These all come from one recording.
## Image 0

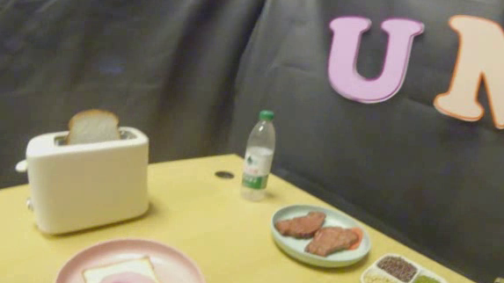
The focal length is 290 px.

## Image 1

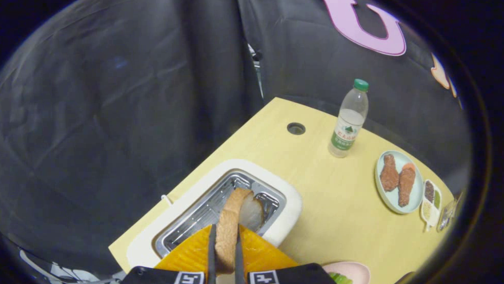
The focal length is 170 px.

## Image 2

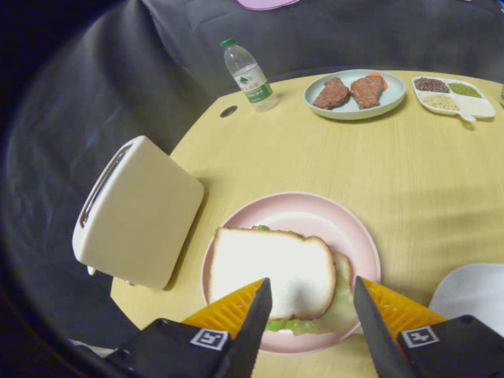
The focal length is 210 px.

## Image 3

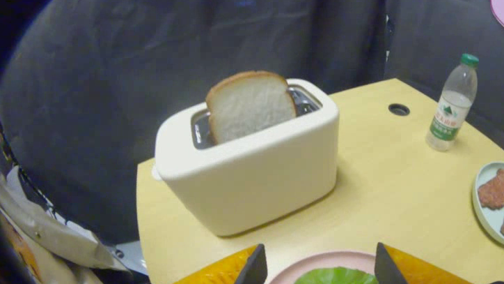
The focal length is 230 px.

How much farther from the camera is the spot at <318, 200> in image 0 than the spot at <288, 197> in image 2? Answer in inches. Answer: 18.2 inches.
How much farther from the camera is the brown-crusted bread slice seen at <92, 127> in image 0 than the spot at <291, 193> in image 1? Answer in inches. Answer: 11.2 inches.
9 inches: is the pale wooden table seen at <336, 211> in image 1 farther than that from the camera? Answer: Yes.
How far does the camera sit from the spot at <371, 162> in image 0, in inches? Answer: Approximately 26.9 inches.
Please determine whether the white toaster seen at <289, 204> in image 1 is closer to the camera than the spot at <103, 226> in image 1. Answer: Yes.
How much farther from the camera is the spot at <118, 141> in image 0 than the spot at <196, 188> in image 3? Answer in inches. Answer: 9.2 inches.
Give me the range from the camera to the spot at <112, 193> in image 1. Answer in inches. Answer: Approximately 15.4 inches.
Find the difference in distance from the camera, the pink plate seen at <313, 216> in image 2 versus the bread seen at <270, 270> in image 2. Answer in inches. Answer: Approximately 1.8 inches.
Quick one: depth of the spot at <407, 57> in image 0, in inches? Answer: Approximately 23.5 inches.
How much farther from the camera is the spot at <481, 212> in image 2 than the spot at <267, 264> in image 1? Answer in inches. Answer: 2.3 inches.
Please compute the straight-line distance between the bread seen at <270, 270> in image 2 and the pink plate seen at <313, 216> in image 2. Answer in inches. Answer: Approximately 3.5 inches.
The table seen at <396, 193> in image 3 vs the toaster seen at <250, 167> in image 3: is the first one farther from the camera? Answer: Yes.
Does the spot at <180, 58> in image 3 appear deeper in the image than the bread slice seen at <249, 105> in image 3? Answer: Yes.
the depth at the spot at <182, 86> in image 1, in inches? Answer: Approximately 18.3 inches.
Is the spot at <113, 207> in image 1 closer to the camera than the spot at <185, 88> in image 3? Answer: Yes.
